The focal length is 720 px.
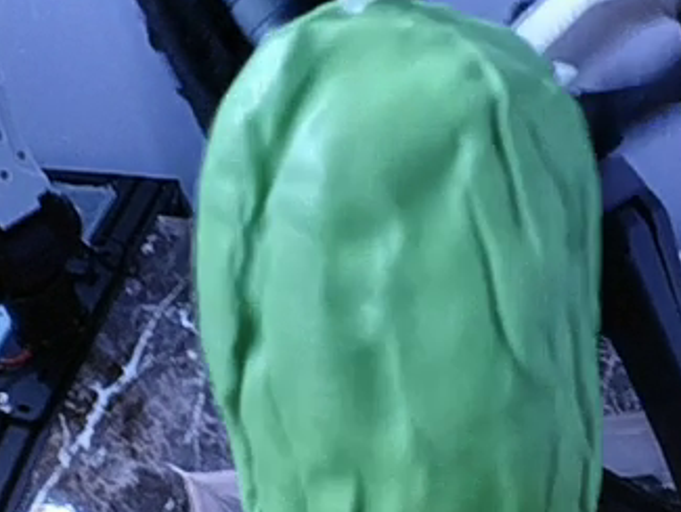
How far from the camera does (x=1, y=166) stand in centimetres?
44.9

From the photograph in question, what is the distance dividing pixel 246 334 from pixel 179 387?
507 mm

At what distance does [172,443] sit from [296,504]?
47.4 centimetres

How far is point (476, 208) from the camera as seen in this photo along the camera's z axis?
6.1 cm

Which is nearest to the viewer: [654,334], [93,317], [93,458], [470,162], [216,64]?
[470,162]

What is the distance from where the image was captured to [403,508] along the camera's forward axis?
0.07m

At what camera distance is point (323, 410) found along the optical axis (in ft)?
0.21

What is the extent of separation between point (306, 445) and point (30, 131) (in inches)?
31.09

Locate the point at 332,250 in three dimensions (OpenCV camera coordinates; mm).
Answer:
(-1, 0, 62)

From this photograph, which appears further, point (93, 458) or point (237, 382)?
point (93, 458)

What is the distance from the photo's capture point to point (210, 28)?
152mm

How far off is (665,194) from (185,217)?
0.49 metres

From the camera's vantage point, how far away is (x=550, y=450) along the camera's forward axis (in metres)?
0.07

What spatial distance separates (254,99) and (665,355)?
0.309 feet

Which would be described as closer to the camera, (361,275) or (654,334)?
(361,275)

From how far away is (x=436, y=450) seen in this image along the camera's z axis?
0.208ft

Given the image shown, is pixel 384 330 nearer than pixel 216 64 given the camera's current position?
Yes

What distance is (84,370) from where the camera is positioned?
56.6cm

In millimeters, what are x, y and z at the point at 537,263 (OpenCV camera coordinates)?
(18, 1, 63)

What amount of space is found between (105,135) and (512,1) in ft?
1.46

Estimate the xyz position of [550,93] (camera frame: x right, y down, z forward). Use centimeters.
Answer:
(2.0, -1.6, 6.7)

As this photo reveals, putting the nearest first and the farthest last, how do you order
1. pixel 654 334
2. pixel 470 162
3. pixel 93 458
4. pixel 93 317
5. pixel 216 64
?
1. pixel 470 162
2. pixel 654 334
3. pixel 216 64
4. pixel 93 458
5. pixel 93 317

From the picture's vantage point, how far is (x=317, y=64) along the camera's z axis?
65 mm
